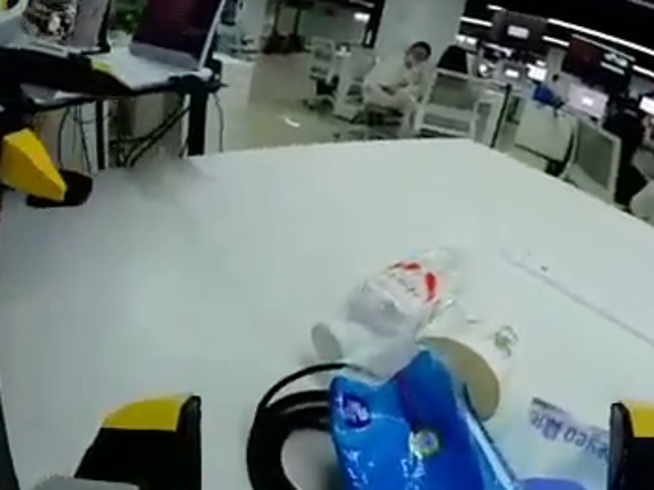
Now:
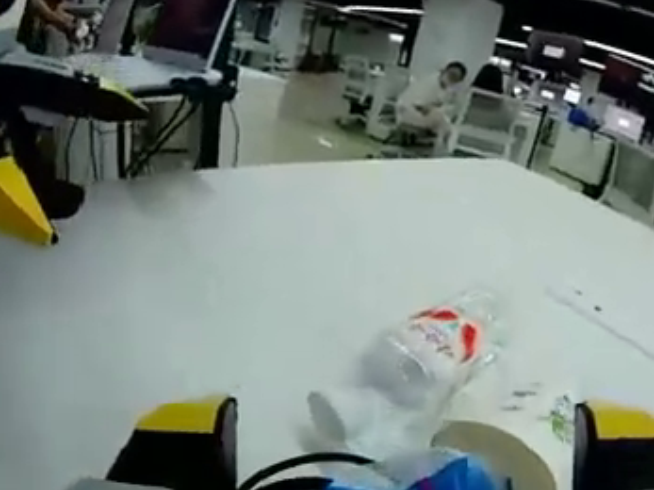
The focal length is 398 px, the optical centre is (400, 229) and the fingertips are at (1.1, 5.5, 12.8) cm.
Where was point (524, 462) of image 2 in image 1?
[476, 367]
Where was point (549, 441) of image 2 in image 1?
[493, 352]
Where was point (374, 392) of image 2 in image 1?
[357, 325]
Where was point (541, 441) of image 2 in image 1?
[488, 352]
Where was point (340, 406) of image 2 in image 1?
[337, 333]
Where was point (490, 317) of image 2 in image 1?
[449, 270]
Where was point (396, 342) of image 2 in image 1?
[374, 285]
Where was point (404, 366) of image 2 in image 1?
[381, 305]
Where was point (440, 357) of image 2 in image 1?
[408, 296]
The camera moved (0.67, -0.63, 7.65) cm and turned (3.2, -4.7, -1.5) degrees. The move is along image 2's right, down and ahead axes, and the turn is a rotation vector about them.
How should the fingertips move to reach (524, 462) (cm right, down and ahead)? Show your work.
In image 1: (476, 367)
Lens distortion: too large to triangulate
Depth by eye ≈ 15.7 cm
Right of the camera ≈ 5.9 cm
Down from the camera ≈ 11.0 cm
Offset = (right, down, depth) - fingertips = (5.9, 11.0, 15.7) - (1.1, 5.5, 12.8) = (4.8, 5.5, 2.9) cm
If I closed now, would that point be between the fingertips? no
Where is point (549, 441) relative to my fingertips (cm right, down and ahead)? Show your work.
In image 1: (493, 352)
Lens distortion: too large to triangulate
Depth by eye ≈ 16.3 cm
Right of the camera ≈ 7.2 cm
Down from the camera ≈ 10.3 cm
Offset = (right, down, depth) - fingertips = (7.2, 10.3, 16.3) - (1.1, 5.5, 12.8) = (6.1, 4.8, 3.5) cm
If I closed now, would that point be between the fingertips? no
